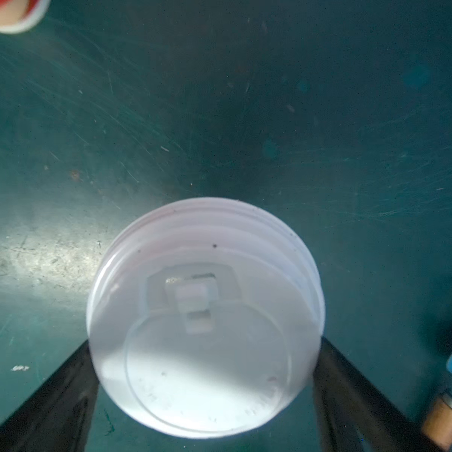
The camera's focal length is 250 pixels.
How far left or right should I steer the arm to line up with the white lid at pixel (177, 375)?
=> 0.3 in left
